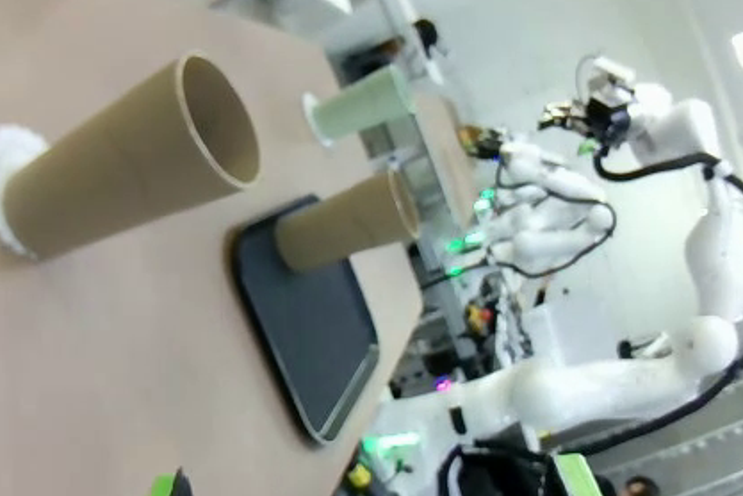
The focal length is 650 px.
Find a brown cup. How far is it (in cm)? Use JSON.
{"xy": [173, 147], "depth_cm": 33.5}
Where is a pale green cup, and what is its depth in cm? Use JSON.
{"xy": [380, 100], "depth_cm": 101.7}
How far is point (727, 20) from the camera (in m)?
3.327
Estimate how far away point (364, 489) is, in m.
1.052
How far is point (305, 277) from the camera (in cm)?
82.1
